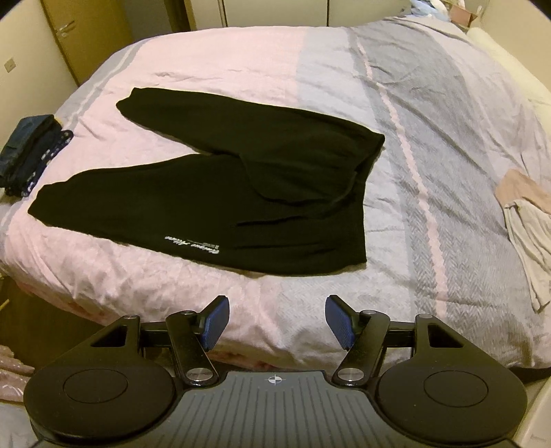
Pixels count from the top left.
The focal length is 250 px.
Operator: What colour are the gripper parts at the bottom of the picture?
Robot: Black
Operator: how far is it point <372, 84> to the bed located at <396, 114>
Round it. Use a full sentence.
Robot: The distance from point <372, 84> to the bed located at <396, 114> is 6 inches.
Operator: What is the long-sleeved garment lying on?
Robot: The bed
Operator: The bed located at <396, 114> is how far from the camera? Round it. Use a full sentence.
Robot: In camera coordinates, the bed located at <396, 114> has a depth of 23 inches.
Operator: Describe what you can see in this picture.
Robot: A bed with a pale striped cover fills most of the view, and a dark long-sleeved garment is spread out on it. There is a stack of folded dark cloth at the left edge and some light brown fabric at the right. Black gripper parts show along the bottom, with a brown floor partly visible beyond the bed.
